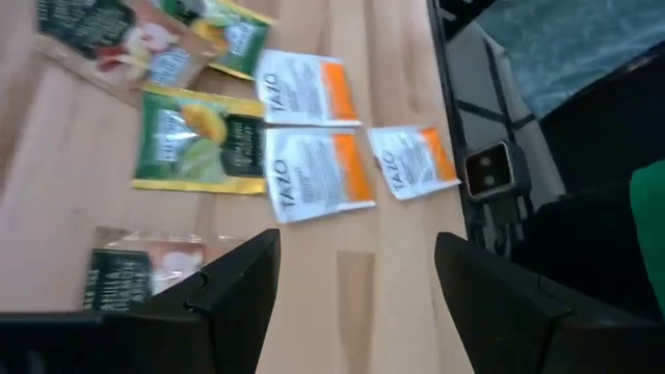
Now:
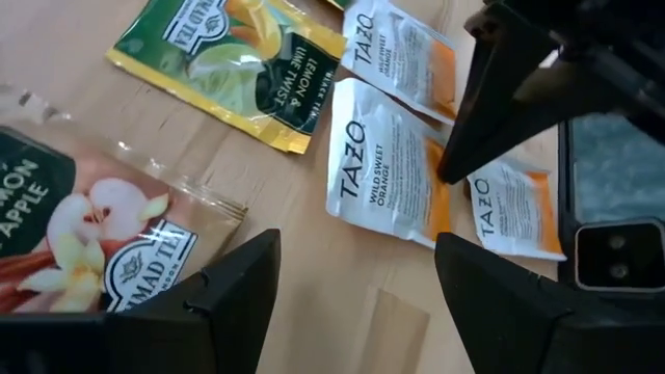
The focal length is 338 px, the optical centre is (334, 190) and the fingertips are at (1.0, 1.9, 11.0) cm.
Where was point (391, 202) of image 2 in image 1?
[318, 196]
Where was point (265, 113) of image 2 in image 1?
[232, 176]
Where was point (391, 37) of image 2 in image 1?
[292, 81]
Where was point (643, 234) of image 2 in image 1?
[497, 151]
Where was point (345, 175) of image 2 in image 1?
[282, 196]
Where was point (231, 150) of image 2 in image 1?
[222, 207]
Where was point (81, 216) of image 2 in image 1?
[164, 279]
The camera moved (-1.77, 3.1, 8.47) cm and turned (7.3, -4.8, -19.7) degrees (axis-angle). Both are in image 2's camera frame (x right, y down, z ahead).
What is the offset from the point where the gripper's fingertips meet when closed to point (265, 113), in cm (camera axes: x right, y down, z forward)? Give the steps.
In image 1: (232, 176)
Lens distortion: small
Without the rotation = (232, 176) rotated by (-7.3, 4.8, 19.7) degrees = (265, 190)
Parallax in y = 190 - 113 = 77 px
Pixels from centre = 190 - 190 = 0 px
Depth = (focal length * move down - pixels from centre * move ahead) / parallax = (338 * 3.1 - 0 * 8.47) / 77 = (1047.8 - 0) / 77 = 1047.8 / 77 = 13.6 cm
Right of the camera = (x - centre x) * depth / focal length = (265 - 334) * 13.6 / 338 = -2.8 cm
Down from the camera = (y - centre y) * depth / focal length = (113 - 190) * 13.6 / 338 = -3.1 cm
From the fingertips = (right, down, depth) - fingertips = (-2.8, -3.1, 13.6) - (1.0, 1.9, 11.0) = (-3.8, -5.0, 2.6) cm
Between the fingers? no
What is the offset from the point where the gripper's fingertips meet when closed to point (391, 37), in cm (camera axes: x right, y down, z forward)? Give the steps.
In image 1: (292, 81)
Lens distortion: small
Without the rotation = (292, 81) rotated by (-7.3, 4.8, 19.7) degrees = (351, 124)
Parallax in y = 124 - 37 = 87 px
Pixels from centre = 124 - 190 = -66 px
Depth = (focal length * move down - pixels from centre * move ahead) / parallax = (338 * 3.1 - (-66) * 8.47) / 87 = (1047.8 - (-559.02)) / 87 = 1606.82 / 87 = 18.5 cm
Right of the camera = (x - centre x) * depth / focal length = (391 - 334) * 18.5 / 338 = 3.1 cm
Down from the camera = (y - centre y) * depth / focal length = (37 - 190) * 18.5 / 338 = -8.4 cm
From the fingertips = (right, down, depth) - fingertips = (3.1, -8.4, 18.5) - (1.0, 1.9, 11.0) = (2.1, -10.3, 7.5) cm
Between the fingers? no
